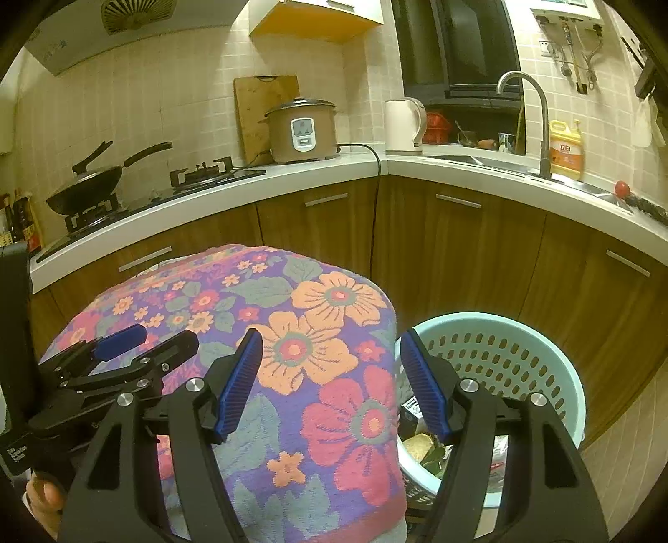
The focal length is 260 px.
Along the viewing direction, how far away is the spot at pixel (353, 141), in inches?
Looks like 51.7 inches.

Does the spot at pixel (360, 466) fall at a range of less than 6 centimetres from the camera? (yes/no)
No

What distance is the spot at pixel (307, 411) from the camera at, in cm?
Close to 18.1 centimetres.

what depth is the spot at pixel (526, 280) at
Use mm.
529 millimetres from the camera.

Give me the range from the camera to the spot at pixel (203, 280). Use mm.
Maybe 382 millimetres.

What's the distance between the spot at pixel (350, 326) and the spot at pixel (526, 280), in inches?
Estimated: 21.6 inches.

